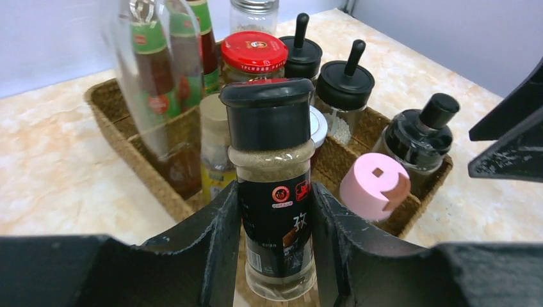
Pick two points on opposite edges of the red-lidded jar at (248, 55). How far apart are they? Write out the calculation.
Real size ≈ 6.4 cm
Opposite edges: (222, 59), (287, 51)
Size in pixels = √((287 − 222)² + (59 − 51)²) = 65 px
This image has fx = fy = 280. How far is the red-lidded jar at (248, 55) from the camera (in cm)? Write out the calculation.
Distance = focal length × real size ÷ size in pixels = 280 × 6.4 ÷ 65 = 27.6 cm
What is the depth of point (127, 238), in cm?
27.1
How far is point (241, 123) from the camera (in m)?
0.109
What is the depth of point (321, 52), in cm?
33.3
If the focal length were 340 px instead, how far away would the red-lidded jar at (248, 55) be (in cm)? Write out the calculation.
Distance = focal length × real size ÷ size in pixels = 340 × 6.4 ÷ 65 = 33.5 cm
